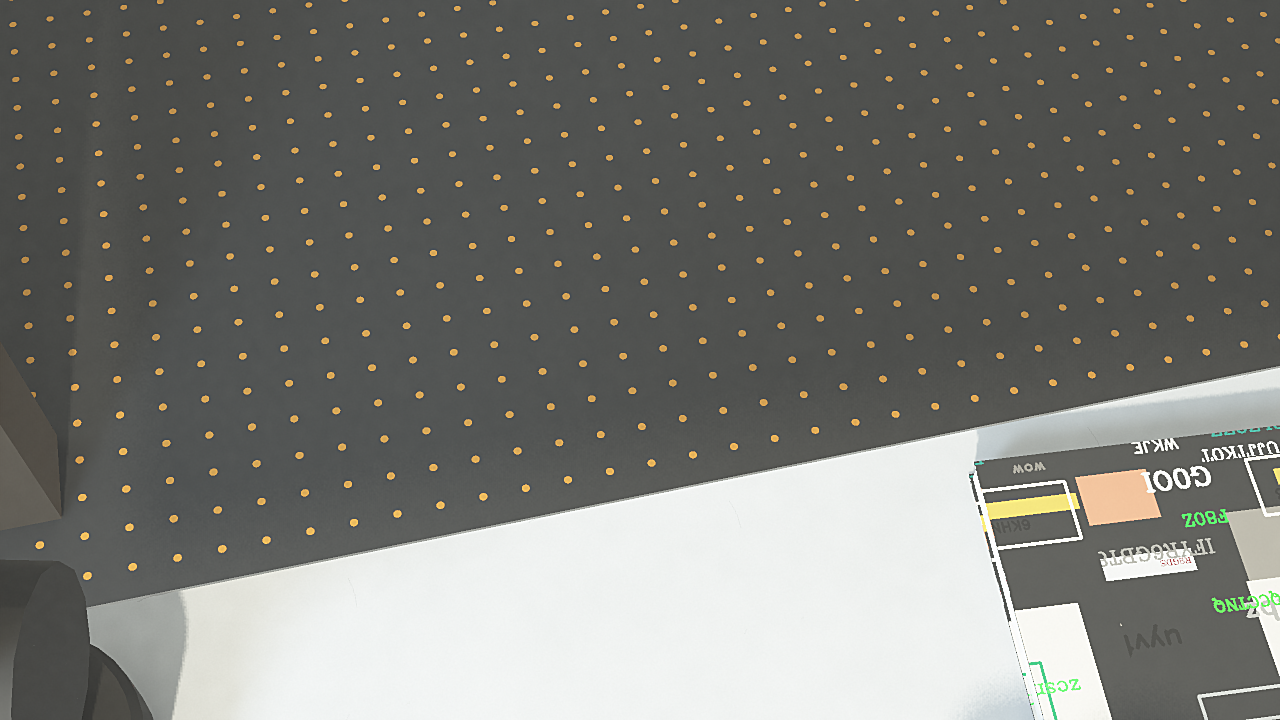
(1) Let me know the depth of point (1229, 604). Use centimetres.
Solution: 73.8 centimetres
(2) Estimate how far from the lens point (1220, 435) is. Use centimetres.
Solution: 78.2 centimetres
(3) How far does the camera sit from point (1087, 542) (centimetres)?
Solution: 75.2 centimetres
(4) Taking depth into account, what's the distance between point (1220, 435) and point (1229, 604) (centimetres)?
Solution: 8.6 centimetres
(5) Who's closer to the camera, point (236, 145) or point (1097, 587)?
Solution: point (1097, 587)
